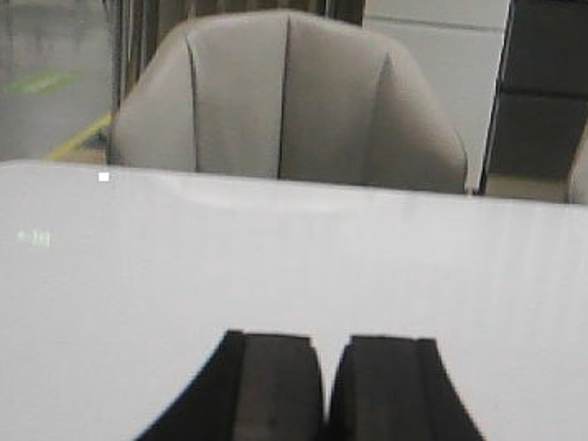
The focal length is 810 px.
Input: Please estimate how far the surface at [429, 206] lies from the surface at [330, 51]. (in inches)
Output: 15.8 in
Input: depth check: the surface at [442, 178] vs the surface at [429, 206], which is farther
Output: the surface at [442, 178]
Input: Report the depth difference of the surface at [330, 51] with respect to the surface at [560, 285]. (in inches)
Output: 19.7 in
Input: How far away does the surface at [40, 324] sit from the point where this was shot, in inches?
Output: 22.0 in
Input: Find the depth of the surface at [238, 53]. (in inches)
Output: 46.0 in
Input: Work out how far the surface at [424, 303] is from the camera's viewpoint. (in inches)
Output: 24.7 in
Input: Let me check the distance from the surface at [238, 53] to the surface at [40, 324]. (in inches)
Output: 27.2 in
